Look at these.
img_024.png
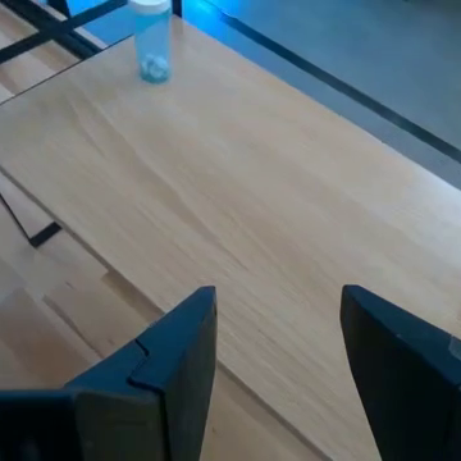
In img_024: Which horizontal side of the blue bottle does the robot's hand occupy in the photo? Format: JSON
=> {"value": "right"}
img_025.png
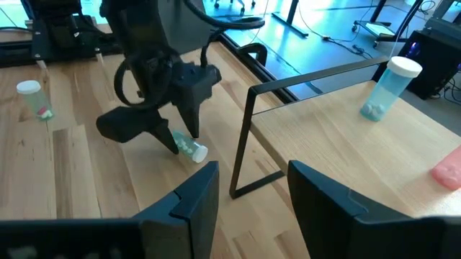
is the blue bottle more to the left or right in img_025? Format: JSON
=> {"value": "right"}
